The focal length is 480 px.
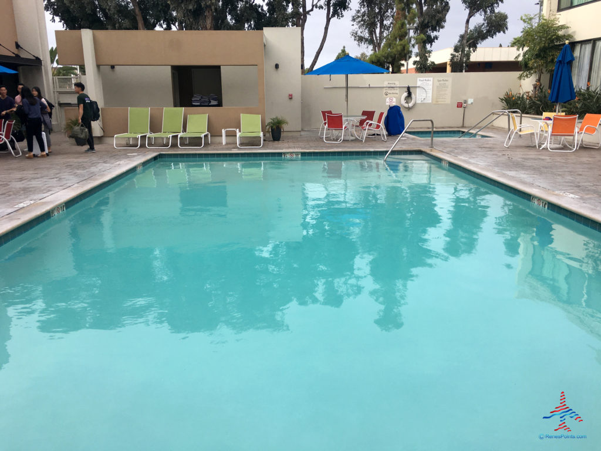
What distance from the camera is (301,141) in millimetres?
12523

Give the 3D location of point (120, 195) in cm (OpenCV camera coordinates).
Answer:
(-263, -44, 702)

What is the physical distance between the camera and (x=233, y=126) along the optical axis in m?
11.9

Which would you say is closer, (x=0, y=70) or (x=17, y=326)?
(x=17, y=326)

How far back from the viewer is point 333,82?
15523 millimetres

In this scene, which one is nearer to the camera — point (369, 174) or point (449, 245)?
point (449, 245)

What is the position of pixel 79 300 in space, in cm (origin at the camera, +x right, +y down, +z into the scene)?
(-162, 55, 354)

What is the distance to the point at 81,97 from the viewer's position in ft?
32.8

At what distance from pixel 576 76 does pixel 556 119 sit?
431 cm

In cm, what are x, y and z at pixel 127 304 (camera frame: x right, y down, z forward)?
(-125, 57, 347)

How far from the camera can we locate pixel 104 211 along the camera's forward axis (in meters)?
6.13

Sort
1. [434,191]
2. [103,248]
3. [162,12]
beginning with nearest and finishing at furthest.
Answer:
[103,248] < [434,191] < [162,12]

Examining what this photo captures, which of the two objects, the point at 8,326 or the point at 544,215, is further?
the point at 544,215

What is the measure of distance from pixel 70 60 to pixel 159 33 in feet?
7.17

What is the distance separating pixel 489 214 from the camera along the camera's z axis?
5824mm

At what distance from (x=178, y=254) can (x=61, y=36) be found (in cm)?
909

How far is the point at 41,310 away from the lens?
338 centimetres

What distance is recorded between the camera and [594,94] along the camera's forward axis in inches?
453

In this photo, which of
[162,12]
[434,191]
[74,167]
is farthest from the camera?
[162,12]

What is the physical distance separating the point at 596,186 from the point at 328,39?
830 inches

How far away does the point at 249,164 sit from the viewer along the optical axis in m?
9.76

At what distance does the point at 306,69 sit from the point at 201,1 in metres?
9.09

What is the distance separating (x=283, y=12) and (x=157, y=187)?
1658 centimetres
